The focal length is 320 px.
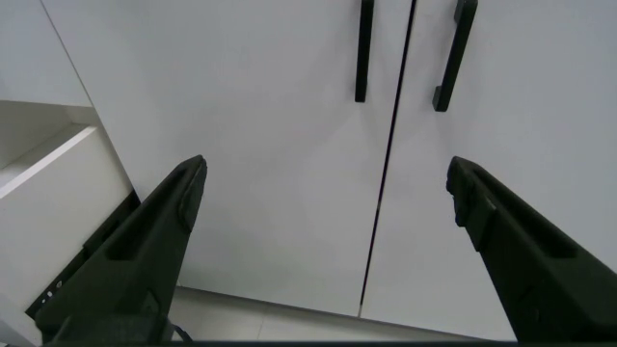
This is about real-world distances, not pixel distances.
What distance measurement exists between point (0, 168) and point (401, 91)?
721 mm

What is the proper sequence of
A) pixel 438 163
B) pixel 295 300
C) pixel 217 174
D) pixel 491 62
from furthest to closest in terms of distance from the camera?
pixel 295 300
pixel 217 174
pixel 438 163
pixel 491 62

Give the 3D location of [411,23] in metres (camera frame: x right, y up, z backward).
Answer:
(0.093, 0.134, -0.274)

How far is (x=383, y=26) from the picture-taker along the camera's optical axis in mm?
276

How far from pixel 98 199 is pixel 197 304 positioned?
35.7cm

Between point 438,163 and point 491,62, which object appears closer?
point 491,62

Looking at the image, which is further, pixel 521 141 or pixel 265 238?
pixel 265 238

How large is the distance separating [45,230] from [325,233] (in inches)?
14.55

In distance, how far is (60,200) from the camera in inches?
15.82

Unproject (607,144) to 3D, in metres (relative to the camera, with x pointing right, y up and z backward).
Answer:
(0.301, 0.031, -0.307)

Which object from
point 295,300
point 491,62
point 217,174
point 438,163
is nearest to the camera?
point 491,62

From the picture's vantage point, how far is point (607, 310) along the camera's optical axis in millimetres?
62

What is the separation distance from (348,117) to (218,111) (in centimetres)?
15.5

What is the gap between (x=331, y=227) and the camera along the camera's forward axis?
1.541ft

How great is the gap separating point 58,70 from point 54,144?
275 millimetres

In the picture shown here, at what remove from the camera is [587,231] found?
0.380 metres

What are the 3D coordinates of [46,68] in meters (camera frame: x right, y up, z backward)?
(-0.329, 0.135, -0.391)

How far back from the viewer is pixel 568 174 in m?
0.337

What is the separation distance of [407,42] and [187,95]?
250 millimetres

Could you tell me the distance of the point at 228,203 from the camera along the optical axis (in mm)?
485

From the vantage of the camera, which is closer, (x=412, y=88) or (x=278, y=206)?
(x=412, y=88)

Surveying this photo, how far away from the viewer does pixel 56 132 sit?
62.1 centimetres

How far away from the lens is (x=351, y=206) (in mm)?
432
